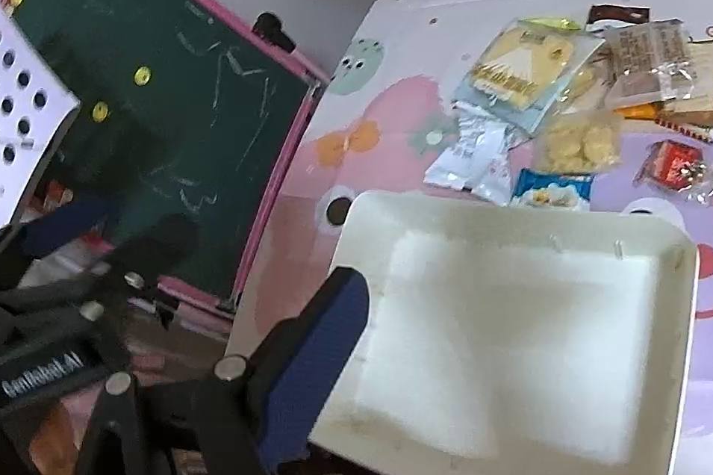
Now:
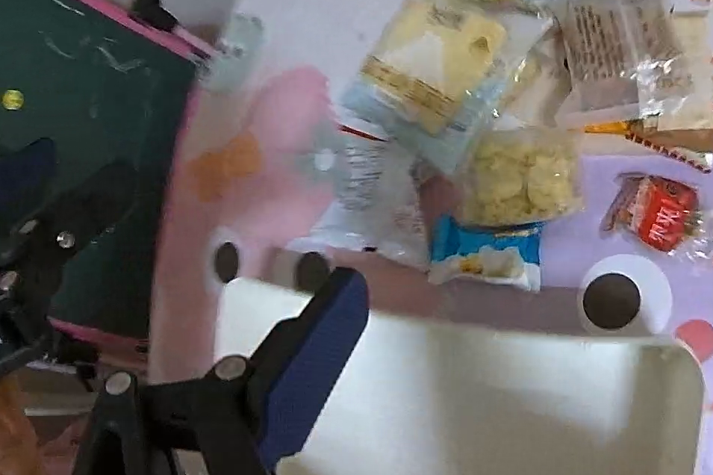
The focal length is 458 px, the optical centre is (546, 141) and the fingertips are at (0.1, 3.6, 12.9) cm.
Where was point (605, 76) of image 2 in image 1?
[637, 73]
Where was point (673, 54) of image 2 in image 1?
[683, 59]
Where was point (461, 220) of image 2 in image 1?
[536, 170]
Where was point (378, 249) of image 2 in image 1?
[472, 189]
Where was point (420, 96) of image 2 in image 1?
[514, 85]
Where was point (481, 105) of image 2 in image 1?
[555, 91]
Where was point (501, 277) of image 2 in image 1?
[562, 206]
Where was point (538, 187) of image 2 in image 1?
[591, 148]
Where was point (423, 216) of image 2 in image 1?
[508, 166]
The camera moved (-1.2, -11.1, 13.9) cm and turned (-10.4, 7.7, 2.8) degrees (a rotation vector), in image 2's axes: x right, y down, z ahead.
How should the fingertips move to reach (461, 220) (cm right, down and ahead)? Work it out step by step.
In image 1: (536, 170)
Lens distortion: small
Corrected for the turn = (536, 170) rotated by (10.4, -7.7, -2.8) degrees = (473, 88)
Disparity in y = 88 − 220 = -132 px
Pixels from centre = 88 − 141 = -53 px
Depth = (focal length × move down − pixels from centre × move ahead) ÷ disparity = (458 × (-11.1) − (-53) × 13.9) ÷ (-132) = (-5083.8 − (-736.7)) ÷ (-132) = -4347.1 ÷ (-132) = 32.9 cm
Right of the camera ≈ -6.2 cm
Down from the camera ≈ 5.8 cm
Offset = (right, down, depth) − fingertips = (-6.2, 5.8, 32.9) − (0.1, 3.6, 12.9) = (-6.3, 2.2, 20.0) cm
Would closing now pinch that exact spot? no
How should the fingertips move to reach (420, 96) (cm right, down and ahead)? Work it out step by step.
In image 1: (514, 85)
Lens distortion: small
Corrected for the turn = (514, 85) rotated by (10.4, -7.7, -2.8) degrees = (443, -1)
Disparity in y = -1 − 96 = -97 px
Pixels from centre = -1 − 141 = -142 px
Depth = (focal length × move down − pixels from centre × move ahead) ÷ disparity = (458 × (-11.1) − (-142) × 13.9) ÷ (-97) = (-5083.8 − (-1973.8)) ÷ (-97) = -3110 ÷ (-97) = 32.1 cm
Right of the camera ≈ -9.1 cm
Down from the camera ≈ -3.2 cm
Offset = (right, down, depth) − fingertips = (-9.1, -3.2, 32.1) − (0.1, 3.6, 12.9) = (-9.2, -6.8, 19.2) cm
Would closing now pinch that exact spot? no
